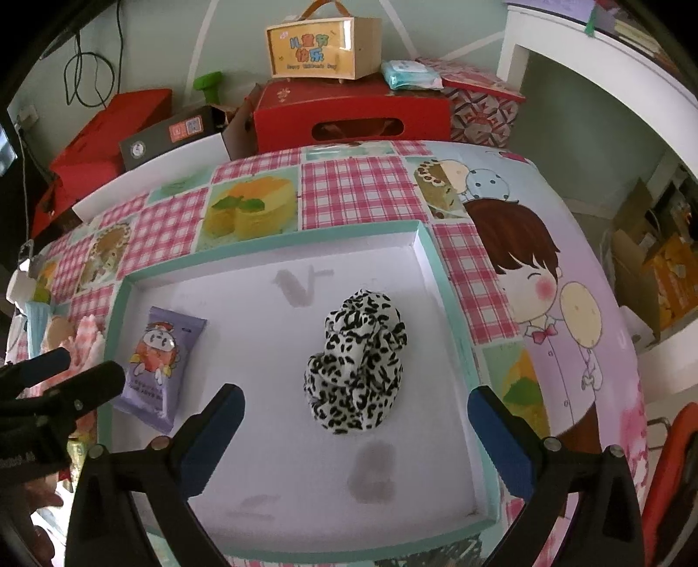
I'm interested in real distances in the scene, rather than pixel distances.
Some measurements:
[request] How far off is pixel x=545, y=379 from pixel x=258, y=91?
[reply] 71.0cm
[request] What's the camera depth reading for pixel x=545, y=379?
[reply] 16.5cm
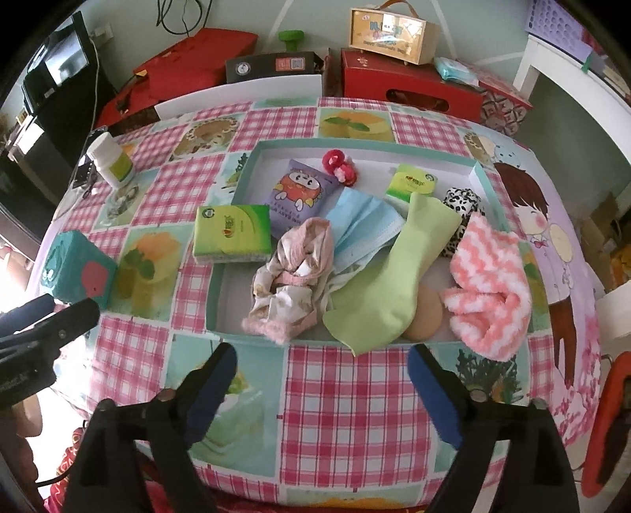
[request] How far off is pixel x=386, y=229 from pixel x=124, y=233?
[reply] 33.3cm
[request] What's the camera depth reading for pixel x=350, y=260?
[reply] 19.5cm
